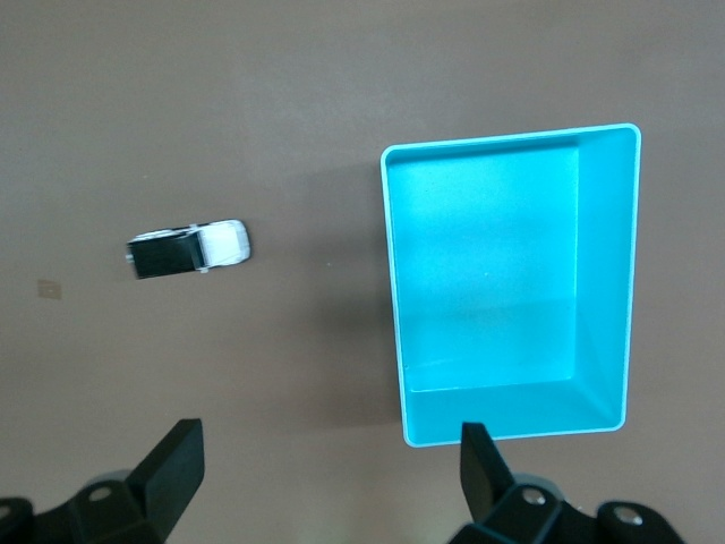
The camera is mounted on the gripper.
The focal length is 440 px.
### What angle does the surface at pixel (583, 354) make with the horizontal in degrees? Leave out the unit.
86

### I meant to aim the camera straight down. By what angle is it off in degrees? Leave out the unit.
13

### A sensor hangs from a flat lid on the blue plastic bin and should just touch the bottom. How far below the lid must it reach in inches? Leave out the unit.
3.8

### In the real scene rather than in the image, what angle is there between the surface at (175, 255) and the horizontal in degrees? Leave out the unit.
4

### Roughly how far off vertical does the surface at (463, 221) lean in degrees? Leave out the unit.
90

